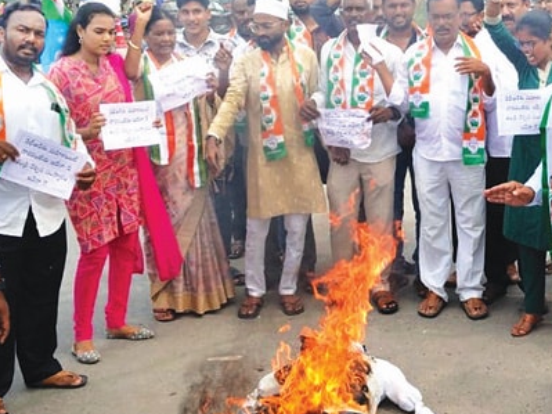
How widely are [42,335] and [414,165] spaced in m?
2.76

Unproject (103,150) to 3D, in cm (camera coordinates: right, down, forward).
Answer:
(-108, -36, 554)

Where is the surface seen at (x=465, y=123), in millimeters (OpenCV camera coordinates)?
(1301, -571, 5845)

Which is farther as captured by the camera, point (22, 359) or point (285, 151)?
point (285, 151)

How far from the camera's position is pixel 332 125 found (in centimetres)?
602

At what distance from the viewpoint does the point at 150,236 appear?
6041 millimetres

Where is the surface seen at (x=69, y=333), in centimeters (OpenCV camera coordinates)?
(-143, 88, 621)

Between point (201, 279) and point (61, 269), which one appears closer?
point (61, 269)

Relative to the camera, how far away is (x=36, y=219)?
15.9 ft

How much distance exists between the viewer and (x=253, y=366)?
17.4 feet

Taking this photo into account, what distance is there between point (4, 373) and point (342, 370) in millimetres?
1981

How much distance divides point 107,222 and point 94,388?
1.03 m

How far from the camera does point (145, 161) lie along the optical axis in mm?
5820

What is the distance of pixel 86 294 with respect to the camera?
220 inches

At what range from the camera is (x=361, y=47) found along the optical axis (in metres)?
6.05

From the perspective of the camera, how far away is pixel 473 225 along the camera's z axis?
5.97 m

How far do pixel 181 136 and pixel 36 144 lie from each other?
5.61 feet

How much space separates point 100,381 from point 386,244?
228 cm

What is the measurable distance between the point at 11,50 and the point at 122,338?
2164 mm

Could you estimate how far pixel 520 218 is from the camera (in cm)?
552

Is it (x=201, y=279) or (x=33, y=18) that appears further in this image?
(x=201, y=279)
